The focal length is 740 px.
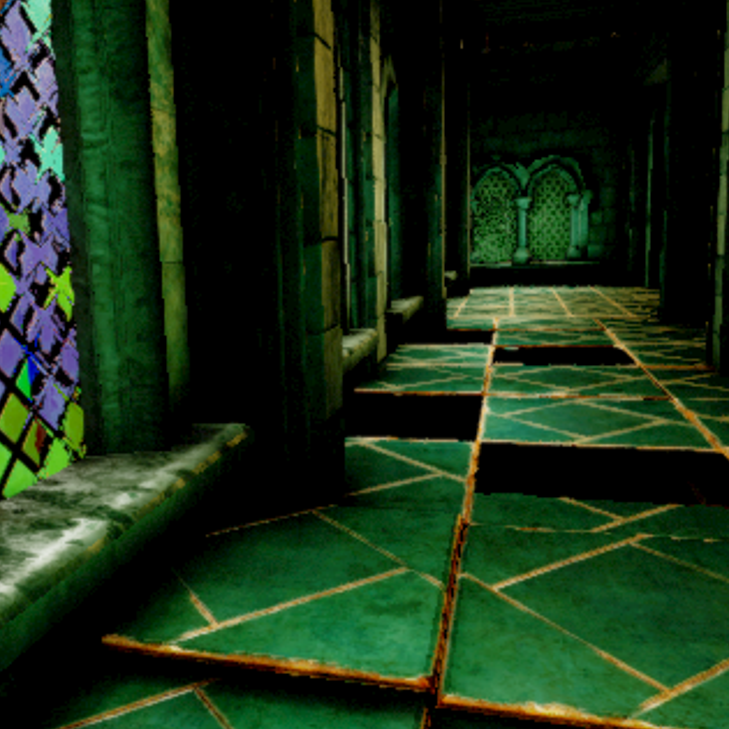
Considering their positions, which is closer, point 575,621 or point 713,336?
point 575,621

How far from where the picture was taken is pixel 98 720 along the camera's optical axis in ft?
5.33

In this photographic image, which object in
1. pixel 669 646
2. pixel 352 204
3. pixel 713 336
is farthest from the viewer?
pixel 713 336

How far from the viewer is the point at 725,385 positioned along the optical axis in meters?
5.07

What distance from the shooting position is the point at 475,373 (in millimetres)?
5556

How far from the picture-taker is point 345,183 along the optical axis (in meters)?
4.64

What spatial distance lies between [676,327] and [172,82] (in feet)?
22.6

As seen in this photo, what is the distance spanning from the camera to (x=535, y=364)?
6.00 meters

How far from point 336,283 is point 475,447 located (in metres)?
1.25

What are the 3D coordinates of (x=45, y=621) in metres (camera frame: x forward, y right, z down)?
(1.32, -0.59, 0.47)

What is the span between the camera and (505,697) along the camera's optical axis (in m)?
1.74

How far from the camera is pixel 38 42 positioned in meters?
1.90

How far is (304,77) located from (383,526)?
5.23 feet

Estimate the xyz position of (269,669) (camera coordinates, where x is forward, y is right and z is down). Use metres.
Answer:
(1.79, -0.24, 0.73)

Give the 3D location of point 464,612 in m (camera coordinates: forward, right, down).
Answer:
(2.13, 0.26, 0.69)

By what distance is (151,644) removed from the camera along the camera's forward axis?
6.12 ft

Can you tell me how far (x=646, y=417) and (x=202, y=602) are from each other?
2977 mm

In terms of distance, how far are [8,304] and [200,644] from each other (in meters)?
12.7

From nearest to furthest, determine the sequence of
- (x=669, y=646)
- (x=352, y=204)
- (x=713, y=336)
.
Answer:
(x=669, y=646)
(x=352, y=204)
(x=713, y=336)

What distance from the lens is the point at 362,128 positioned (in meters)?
5.05

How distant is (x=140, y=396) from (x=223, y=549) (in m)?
0.63
